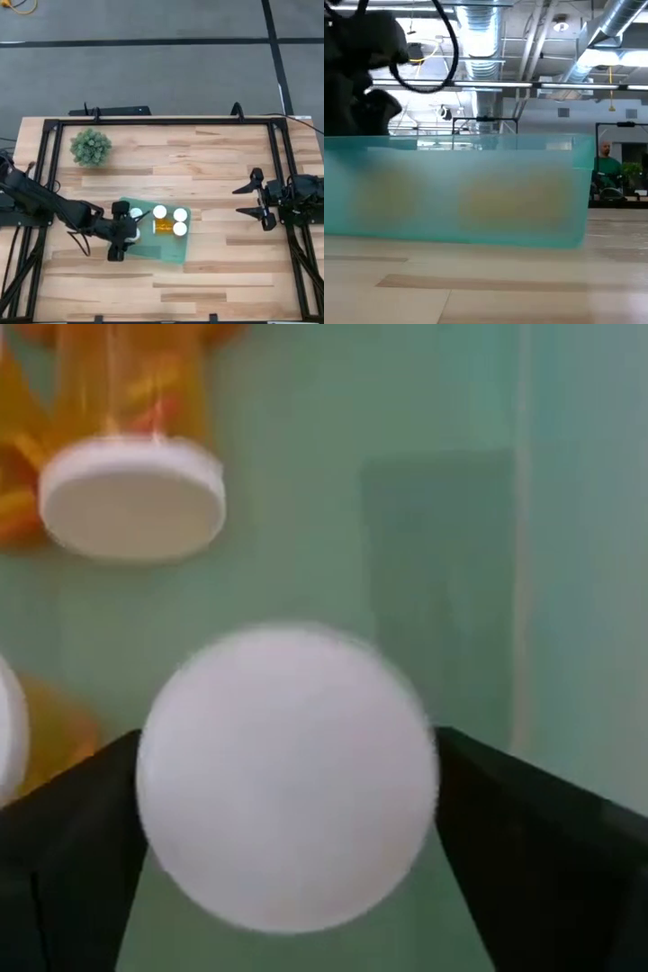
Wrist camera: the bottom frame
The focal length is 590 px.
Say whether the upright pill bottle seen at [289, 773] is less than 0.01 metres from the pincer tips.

No.

